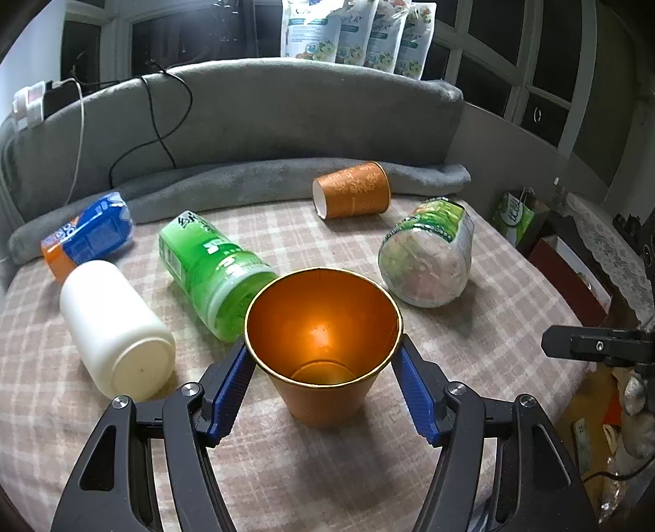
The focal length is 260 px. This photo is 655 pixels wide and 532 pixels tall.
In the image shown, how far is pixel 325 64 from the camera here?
0.282 metres

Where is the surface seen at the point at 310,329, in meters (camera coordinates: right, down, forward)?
(-0.010, 0.038, 0.153)

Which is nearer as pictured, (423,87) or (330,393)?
(330,393)

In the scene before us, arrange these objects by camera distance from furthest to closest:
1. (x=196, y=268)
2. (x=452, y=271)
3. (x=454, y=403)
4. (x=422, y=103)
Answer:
(x=422, y=103) → (x=452, y=271) → (x=196, y=268) → (x=454, y=403)

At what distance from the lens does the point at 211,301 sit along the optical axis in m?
0.154

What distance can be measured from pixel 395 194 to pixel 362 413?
346mm

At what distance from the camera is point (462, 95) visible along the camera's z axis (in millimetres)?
360

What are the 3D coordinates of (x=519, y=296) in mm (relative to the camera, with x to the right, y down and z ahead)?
(251, 37, 266)

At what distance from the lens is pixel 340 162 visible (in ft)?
1.172

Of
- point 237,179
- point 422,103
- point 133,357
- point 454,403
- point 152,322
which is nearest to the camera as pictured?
point 454,403

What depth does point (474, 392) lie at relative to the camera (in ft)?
0.231

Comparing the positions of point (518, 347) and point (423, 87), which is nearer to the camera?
point (518, 347)

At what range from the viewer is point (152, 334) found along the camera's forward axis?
0.421 ft

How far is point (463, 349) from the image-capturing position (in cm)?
20.5

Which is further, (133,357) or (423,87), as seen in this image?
(423,87)

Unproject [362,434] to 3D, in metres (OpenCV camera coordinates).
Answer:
(0.024, 0.116, 0.149)

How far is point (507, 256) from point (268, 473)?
0.403 m

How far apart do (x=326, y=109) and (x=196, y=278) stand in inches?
11.72

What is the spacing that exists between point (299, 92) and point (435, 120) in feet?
0.835

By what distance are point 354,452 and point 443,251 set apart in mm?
164

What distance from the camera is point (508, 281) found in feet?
0.936

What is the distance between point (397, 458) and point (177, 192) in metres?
0.366

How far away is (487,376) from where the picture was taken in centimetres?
18.5
